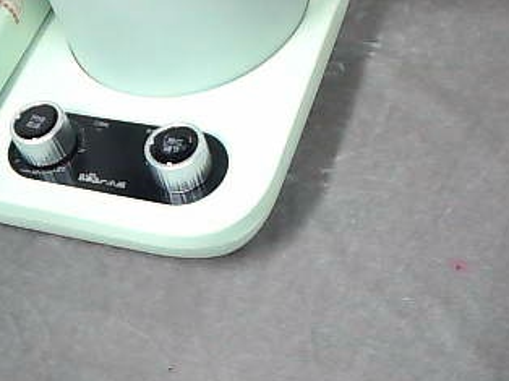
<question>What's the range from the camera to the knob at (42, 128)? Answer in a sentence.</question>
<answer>Along the camera's viewing axis, the knob at (42, 128) is 40.7cm out.</answer>
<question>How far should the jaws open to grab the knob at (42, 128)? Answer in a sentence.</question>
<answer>For the knob at (42, 128), the width is 3.5cm.</answer>
